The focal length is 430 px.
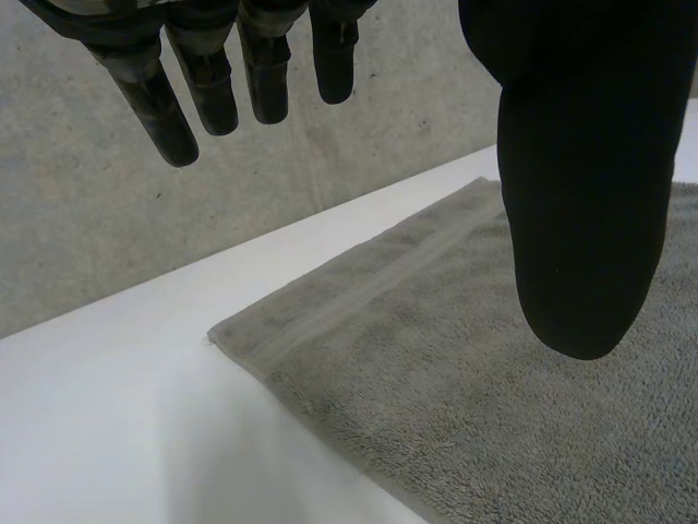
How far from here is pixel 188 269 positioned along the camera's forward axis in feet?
1.886

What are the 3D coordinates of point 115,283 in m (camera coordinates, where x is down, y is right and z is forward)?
(0.023, -0.307, 0.556)

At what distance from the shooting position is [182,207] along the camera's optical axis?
56.8 centimetres

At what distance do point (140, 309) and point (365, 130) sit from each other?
1.333ft

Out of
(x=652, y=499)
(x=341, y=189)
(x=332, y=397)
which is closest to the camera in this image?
(x=652, y=499)

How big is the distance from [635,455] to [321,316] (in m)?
0.232

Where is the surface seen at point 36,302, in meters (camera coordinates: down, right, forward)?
(0.046, -0.385, 0.521)

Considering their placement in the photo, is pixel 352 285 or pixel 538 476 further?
pixel 352 285

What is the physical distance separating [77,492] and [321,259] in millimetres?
306

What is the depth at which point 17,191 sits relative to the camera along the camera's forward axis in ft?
1.584

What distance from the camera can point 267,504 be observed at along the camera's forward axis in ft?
0.695

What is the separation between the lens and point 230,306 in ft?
1.422

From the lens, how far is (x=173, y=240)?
575mm

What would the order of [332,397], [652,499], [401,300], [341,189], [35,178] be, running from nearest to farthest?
[652,499] < [332,397] < [401,300] < [35,178] < [341,189]

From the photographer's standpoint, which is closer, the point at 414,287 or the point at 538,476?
the point at 538,476

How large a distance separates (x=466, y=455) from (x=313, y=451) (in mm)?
82

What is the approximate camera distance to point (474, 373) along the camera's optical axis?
0.833 feet

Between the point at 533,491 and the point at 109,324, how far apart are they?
0.451 m

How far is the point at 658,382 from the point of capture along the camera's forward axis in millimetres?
216

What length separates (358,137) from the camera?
0.654 metres

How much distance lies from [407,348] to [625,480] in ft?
0.466

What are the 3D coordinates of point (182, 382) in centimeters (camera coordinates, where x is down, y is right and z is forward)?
(9.1, -13.0, 33.1)

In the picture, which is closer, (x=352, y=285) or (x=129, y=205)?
(x=352, y=285)
